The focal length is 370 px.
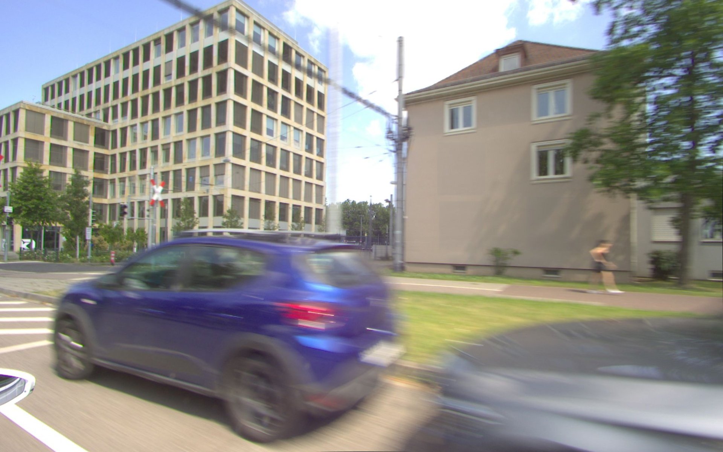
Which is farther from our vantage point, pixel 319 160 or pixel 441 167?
pixel 319 160

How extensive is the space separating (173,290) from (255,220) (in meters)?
46.9

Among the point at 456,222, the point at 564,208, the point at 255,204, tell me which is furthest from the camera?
the point at 255,204

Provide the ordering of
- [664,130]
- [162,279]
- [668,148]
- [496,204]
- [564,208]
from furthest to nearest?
1. [496,204]
2. [564,208]
3. [664,130]
4. [668,148]
5. [162,279]

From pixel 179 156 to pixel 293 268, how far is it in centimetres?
5388

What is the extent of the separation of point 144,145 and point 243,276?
199 feet

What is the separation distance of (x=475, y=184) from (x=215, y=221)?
35244 millimetres

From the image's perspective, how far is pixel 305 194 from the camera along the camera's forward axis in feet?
190

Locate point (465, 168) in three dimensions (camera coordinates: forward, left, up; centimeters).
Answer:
(2507, -705, 422)

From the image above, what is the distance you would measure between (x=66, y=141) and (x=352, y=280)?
220 ft

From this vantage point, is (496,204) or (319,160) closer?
(496,204)

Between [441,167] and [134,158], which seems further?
[134,158]

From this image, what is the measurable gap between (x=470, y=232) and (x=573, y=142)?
7.22 meters

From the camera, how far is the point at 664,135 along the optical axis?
1171 centimetres

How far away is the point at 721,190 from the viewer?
13.3 m

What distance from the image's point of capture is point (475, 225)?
20.2 m

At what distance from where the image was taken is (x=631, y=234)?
1665 centimetres

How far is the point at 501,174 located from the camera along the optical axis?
1956 cm

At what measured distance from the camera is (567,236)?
18.0 metres

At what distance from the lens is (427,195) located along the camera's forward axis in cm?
2157

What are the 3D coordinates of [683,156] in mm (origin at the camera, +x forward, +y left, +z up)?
(13164, -11454, 2632)

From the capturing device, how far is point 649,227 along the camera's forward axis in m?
19.0

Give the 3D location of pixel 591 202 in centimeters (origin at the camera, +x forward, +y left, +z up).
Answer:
(1749, -1088, 136)
